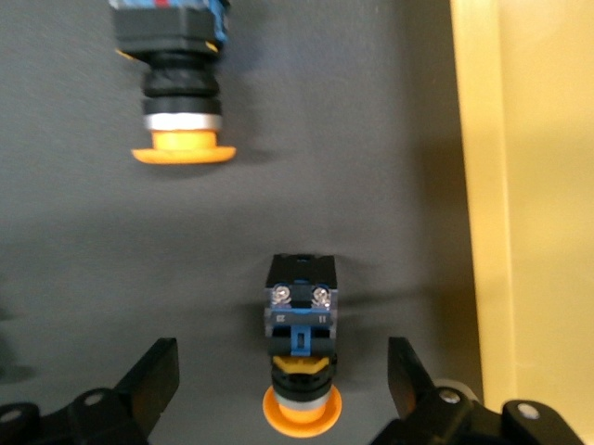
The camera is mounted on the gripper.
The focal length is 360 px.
Report the depth value at the yellow-capped button at (x=302, y=356). I need it in mm.
Answer:
151 mm
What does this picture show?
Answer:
Two push-button switches with yellow-orange caps lie on a grey surface beside a yellow object, with a black gripper's open fingers at the bottom.
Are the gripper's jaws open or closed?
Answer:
Open.
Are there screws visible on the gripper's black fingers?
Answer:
Yes, there are.
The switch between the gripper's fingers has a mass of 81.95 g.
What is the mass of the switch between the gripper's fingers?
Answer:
Its mass is 81.95 g.
